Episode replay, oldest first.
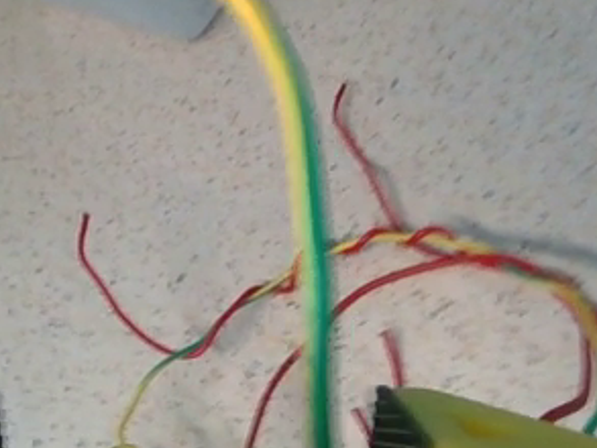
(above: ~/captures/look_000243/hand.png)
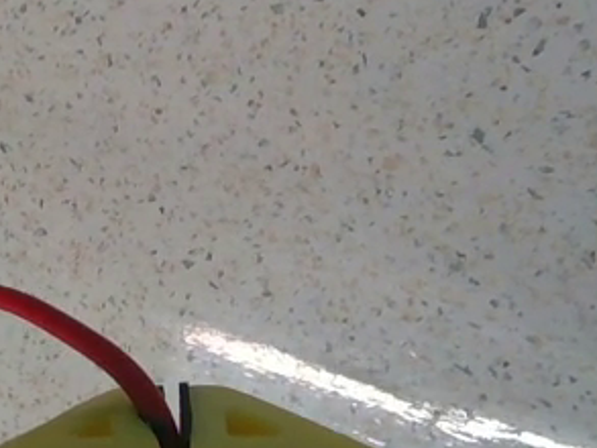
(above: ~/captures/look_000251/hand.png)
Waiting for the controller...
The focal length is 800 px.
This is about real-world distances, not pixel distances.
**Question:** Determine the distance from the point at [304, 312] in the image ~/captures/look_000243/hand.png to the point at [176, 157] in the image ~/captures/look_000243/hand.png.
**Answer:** 5.0 inches

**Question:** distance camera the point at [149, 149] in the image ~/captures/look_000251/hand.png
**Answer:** 11.0 inches

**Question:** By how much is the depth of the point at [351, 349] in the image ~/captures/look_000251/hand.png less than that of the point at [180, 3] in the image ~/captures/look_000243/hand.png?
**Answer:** 6.7 inches

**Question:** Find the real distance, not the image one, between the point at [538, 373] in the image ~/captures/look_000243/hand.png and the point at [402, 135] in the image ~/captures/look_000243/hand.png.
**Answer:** 4.9 inches

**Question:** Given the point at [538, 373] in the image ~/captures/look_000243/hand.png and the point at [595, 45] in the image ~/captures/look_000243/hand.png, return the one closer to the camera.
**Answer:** The point at [538, 373] in the image ~/captures/look_000243/hand.png

